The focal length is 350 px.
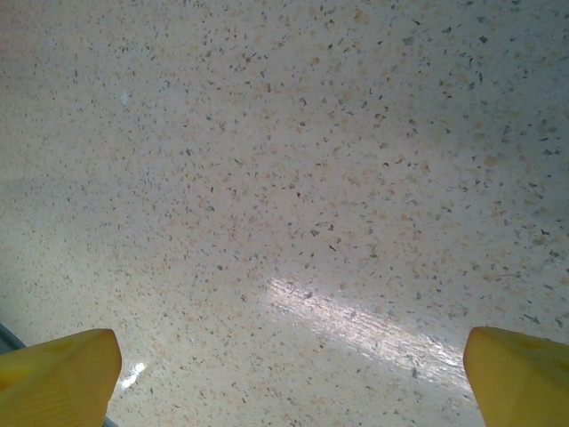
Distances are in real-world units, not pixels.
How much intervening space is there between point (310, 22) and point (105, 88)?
168 mm

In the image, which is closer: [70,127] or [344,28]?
[344,28]

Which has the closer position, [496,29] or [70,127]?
[496,29]

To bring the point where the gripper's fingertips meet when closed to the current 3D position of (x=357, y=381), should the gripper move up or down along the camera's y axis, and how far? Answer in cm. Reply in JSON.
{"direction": "down", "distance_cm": 4.8}

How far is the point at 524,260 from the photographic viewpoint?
13.1cm

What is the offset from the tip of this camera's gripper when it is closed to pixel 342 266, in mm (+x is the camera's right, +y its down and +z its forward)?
(27, -10, 78)

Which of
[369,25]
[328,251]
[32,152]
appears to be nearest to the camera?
[369,25]

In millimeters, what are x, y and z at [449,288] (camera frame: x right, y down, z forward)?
(69, 30, 146)

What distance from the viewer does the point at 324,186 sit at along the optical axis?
17.1 cm

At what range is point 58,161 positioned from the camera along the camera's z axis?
0.30m

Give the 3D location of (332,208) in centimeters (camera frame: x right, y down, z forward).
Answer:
(2.3, -0.4, 17.0)

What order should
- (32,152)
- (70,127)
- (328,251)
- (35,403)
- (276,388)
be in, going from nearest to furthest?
(35,403) < (328,251) < (276,388) < (70,127) < (32,152)

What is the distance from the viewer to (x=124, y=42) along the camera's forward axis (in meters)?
0.23

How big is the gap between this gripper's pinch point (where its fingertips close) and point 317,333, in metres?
0.10

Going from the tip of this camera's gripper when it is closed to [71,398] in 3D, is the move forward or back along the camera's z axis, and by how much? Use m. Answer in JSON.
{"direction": "back", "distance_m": 0.018}

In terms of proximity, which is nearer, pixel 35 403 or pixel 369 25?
pixel 35 403

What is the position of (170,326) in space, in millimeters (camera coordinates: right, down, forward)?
(-83, 78, 249)

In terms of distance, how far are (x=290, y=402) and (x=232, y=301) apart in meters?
0.07

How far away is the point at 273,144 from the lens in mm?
183

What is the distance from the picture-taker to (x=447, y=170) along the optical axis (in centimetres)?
14.1

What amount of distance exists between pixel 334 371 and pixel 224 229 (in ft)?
0.33

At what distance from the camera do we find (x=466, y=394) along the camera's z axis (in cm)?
14.9

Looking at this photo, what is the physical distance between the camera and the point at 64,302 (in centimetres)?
32.9

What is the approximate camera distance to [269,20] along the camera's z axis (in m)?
0.17

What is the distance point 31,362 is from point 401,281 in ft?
0.44

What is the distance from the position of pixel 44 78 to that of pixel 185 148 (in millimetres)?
179

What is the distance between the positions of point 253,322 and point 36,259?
27.5 centimetres
